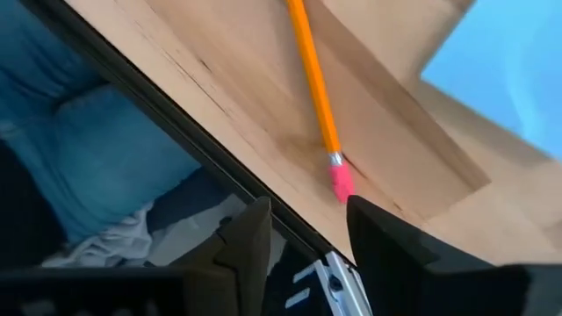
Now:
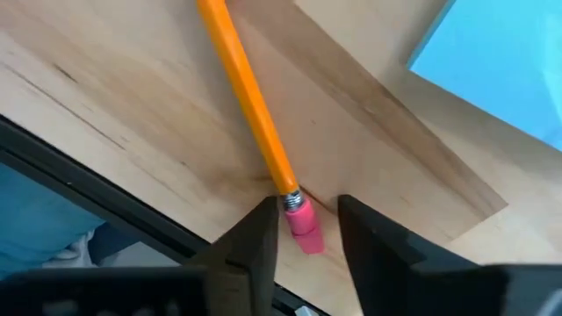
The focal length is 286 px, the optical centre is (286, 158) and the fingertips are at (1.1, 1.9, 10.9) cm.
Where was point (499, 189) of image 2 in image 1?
[485, 169]
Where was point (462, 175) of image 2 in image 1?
[458, 157]
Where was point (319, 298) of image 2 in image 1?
[346, 247]
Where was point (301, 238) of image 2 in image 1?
[337, 187]
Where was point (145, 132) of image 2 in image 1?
[246, 107]
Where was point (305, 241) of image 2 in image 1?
[339, 190]
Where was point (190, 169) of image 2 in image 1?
[269, 135]
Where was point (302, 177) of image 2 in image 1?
[344, 146]
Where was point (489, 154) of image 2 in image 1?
[480, 143]
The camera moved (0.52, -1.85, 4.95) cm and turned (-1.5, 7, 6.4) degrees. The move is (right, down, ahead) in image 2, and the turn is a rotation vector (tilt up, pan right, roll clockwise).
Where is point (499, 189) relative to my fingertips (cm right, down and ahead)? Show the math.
Match in image 1: (485, 169)
Lens distortion: small
Without the rotation = (485, 169) rotated by (1.5, -7, -6.4) degrees = (437, 142)
Disparity in x = 437 - 499 = -62 px
Pixels from centre = 437 - 286 = 151 px
Depth = (focal length · move right - pixels from centre · move ahead) / disparity = (286 · 0.52 - 151 · 4.95) / (-62) = (148.72 - 747.45) / (-62) = -598.73 / (-62) = 9.7 cm
Right of the camera = (x - centre x) · depth / focal length = (499 - 286) · 9.7 / 286 = 7.2 cm
Down from the camera = (y - centre y) · depth / focal length = (189 - 158) · 9.7 / 286 = 1.1 cm
From the fingertips = (right, down, depth) - fingertips = (7.2, 1.1, 9.7) - (1.1, 1.9, 10.9) = (6.1, -0.8, -1.2) cm
If I closed now, would that point be between the fingertips? no
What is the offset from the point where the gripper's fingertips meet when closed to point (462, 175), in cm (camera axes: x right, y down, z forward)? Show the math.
Match in image 1: (458, 157)
Lens distortion: small
Without the rotation = (458, 157) rotated by (1.5, -7, -6.4) degrees = (412, 134)
Disparity in x = 412 - 462 = -50 px
Pixels from centre = 412 - 286 = 126 px
Depth = (focal length · move right - pixels from centre · move ahead) / disparity = (286 · 0.52 - 126 · 4.95) / (-50) = (148.72 - 623.7) / (-50) = -474.98 / (-50) = 9.5 cm
Right of the camera = (x - centre x) · depth / focal length = (462 - 286) · 9.5 / 286 = 5.8 cm
Down from the camera = (y - centre y) · depth / focal length = (175 - 158) · 9.5 / 286 = 0.6 cm
From the fingertips = (right, down, depth) - fingertips = (5.8, 0.6, 9.5) - (1.1, 1.9, 10.9) = (4.7, -1.3, -1.4) cm
If I closed now, would that point be between the fingertips? maybe
